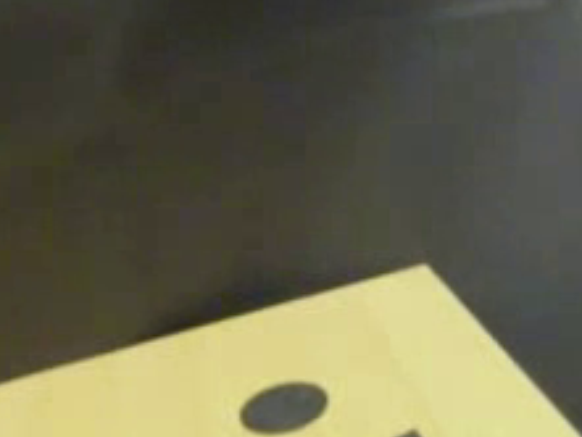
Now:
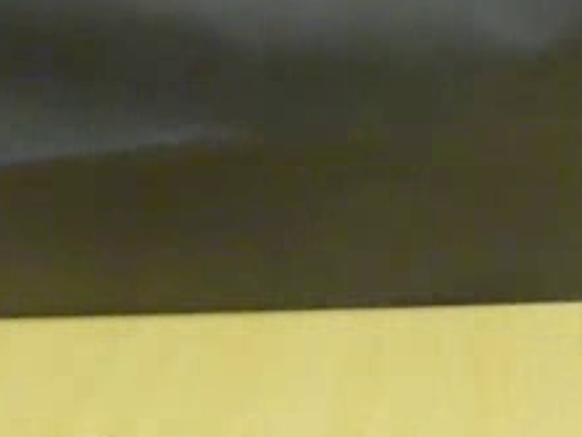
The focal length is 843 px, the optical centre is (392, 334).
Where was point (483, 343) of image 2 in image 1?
out of view
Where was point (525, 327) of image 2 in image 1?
out of view
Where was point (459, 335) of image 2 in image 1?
out of view
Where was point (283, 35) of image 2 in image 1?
out of view
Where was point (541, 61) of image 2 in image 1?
out of view
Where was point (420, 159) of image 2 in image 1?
out of view
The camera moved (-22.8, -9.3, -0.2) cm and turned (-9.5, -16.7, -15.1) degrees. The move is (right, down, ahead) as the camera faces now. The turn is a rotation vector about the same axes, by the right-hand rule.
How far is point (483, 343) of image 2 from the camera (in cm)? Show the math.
Match in image 1: out of view, so can't triangulate
Estimated depth ~ 60.3 cm
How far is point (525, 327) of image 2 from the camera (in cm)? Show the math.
Match in image 1: out of view, so can't triangulate
Estimated depth ~ 61.3 cm
